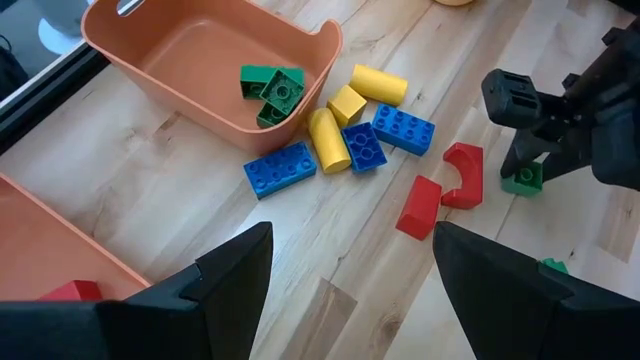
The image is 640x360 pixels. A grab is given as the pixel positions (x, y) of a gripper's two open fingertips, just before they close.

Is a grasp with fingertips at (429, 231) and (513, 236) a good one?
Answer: No

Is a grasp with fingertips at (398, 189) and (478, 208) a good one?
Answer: Yes

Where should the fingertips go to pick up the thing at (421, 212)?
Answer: [[406, 175], [479, 211]]

